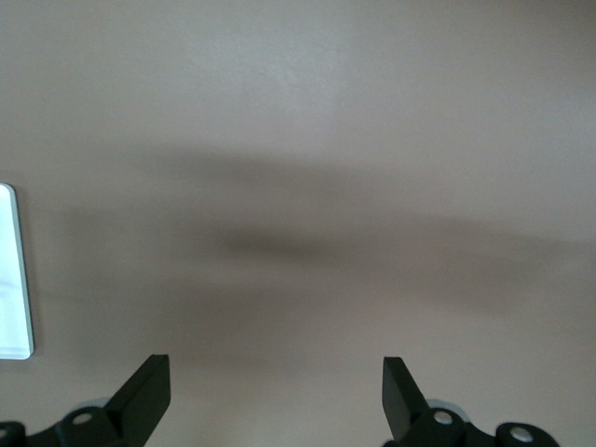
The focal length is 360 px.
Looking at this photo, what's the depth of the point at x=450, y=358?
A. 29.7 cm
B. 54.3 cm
B. 54.3 cm
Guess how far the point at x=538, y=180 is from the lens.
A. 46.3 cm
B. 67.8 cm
A. 46.3 cm
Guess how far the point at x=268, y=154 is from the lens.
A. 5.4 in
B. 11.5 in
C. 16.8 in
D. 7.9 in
C. 16.8 in
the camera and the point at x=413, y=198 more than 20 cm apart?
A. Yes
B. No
A. Yes
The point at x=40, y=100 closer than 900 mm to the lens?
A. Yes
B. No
A. Yes
